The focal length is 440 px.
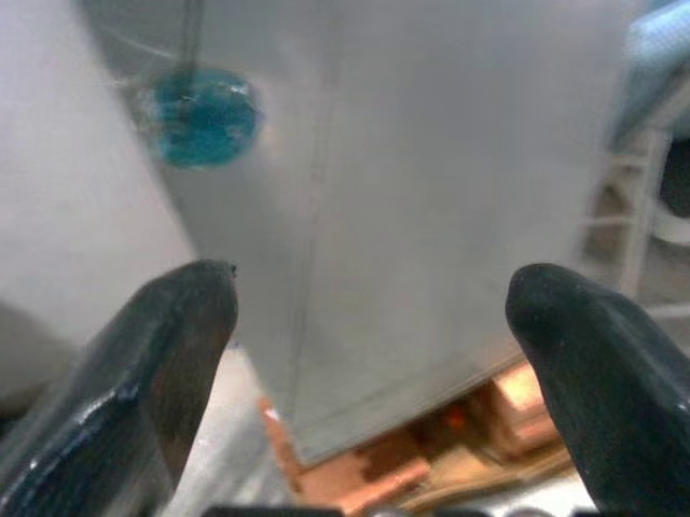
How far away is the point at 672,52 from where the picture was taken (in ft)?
1.734

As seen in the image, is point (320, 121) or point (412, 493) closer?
point (320, 121)

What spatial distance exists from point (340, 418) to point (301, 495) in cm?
27.3

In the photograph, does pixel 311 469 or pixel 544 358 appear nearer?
pixel 544 358

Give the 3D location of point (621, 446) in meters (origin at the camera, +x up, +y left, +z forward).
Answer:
(-0.028, -0.041, 0.065)

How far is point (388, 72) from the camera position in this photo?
34.0cm

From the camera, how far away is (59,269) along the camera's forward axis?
84.5 cm

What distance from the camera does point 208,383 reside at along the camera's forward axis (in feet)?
0.292

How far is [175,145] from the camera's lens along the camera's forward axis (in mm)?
310

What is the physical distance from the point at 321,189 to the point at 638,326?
0.325 m

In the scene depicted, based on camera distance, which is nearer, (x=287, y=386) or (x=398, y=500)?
(x=287, y=386)

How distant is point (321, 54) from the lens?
1.021 ft

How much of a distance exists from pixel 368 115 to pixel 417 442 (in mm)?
656

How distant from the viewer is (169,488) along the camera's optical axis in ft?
0.234

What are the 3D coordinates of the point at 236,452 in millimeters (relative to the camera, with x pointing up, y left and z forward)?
(-386, 224, 872)

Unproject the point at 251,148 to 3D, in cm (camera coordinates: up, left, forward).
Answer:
(8.5, 7.4, 33.2)

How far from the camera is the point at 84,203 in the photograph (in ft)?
2.630

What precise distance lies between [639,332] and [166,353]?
71 mm

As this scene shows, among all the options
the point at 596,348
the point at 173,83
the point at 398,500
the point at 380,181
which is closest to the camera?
the point at 596,348

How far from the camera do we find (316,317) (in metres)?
0.467

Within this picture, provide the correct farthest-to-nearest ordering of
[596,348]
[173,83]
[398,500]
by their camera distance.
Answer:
[398,500], [173,83], [596,348]

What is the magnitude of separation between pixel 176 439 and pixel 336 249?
0.355 meters

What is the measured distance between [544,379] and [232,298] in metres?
0.069
